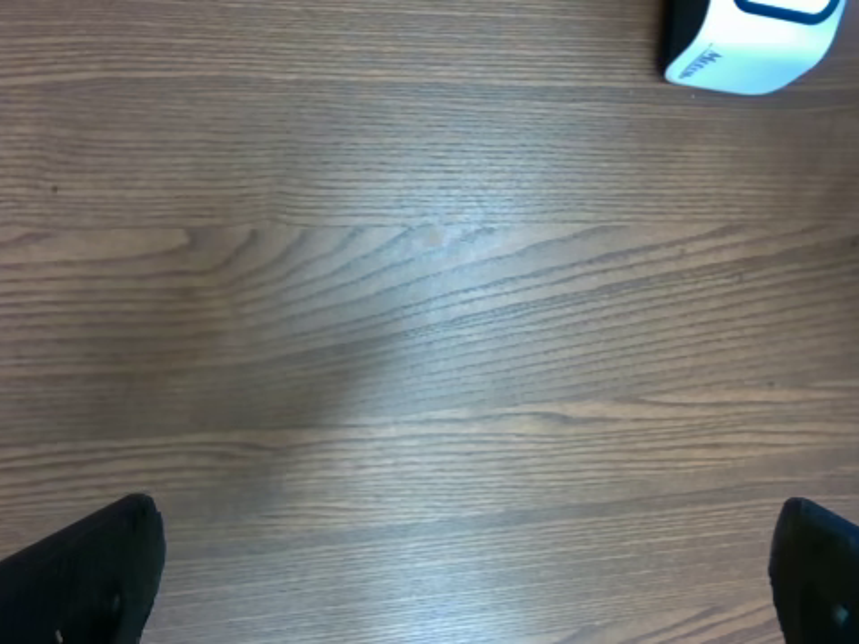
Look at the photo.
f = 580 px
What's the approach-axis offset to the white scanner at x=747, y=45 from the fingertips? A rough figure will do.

0.31 m

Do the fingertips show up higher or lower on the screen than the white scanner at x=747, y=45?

Lower

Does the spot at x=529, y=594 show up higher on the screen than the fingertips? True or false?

False

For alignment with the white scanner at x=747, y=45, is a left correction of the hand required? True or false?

False

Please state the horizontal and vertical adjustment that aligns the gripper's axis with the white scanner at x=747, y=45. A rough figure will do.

Right 0.17 m / up 0.07 m

